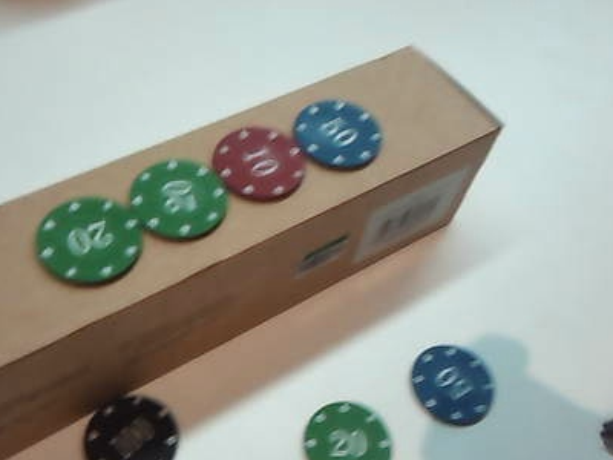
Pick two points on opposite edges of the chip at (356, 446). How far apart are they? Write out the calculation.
Physical span ≈ 3.7 cm
Edges: (304, 446), (390, 446)
Span in the image = 390 − 304 = 86 px
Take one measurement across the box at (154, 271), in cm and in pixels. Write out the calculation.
Physical span ≈ 8.8 cm
Edges: (112, 163), (189, 358)
Span in the image = √((189 − 112)² + (358 − 163)²) = 210 px
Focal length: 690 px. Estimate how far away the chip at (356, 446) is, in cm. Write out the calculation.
Depth = focal length × physical span / span in the image = 690 × 3.7 / 86 = 29.7 cm
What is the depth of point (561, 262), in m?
0.36
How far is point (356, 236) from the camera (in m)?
0.31
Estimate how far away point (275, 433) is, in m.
0.30
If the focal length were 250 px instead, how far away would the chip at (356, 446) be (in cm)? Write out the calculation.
Depth = focal length × physical span / span in the image = 250 × 3.7 / 86 = 10.8 cm
